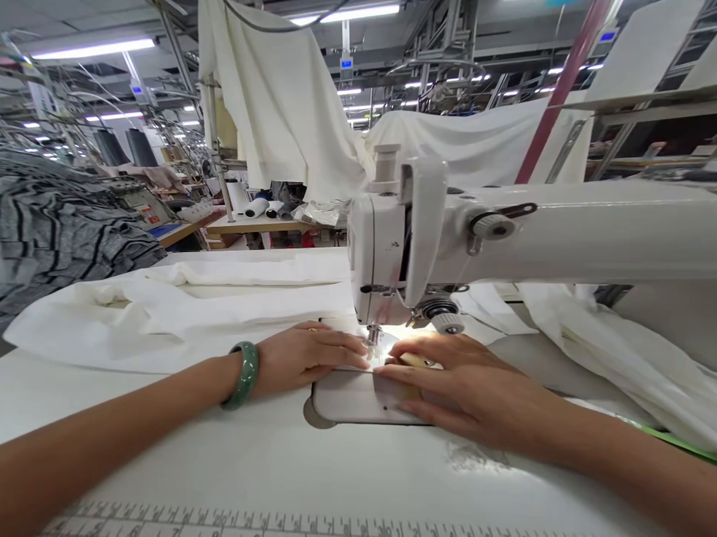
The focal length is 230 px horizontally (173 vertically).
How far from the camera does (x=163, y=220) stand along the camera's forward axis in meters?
0.81

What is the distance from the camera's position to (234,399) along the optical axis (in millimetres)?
177

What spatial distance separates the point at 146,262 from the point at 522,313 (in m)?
0.75

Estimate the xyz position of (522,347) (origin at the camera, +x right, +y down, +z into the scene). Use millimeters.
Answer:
(173, 113, 286)

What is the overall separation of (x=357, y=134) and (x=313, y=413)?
3.007 ft

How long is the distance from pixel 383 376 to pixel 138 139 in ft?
4.45

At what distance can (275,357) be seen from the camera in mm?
197

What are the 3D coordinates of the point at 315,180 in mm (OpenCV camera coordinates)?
(-159, -425, 821)

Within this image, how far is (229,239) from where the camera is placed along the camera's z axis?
2.44 m

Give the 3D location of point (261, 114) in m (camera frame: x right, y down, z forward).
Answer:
(-0.273, -0.577, 0.607)

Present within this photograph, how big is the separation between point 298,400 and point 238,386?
0.06 meters

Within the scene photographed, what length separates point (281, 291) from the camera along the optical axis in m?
0.34

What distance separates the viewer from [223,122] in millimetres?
685

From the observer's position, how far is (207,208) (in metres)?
0.93

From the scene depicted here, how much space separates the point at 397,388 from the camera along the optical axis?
227mm

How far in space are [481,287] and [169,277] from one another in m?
0.52

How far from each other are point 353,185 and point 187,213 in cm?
67.1

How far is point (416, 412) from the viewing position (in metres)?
0.20
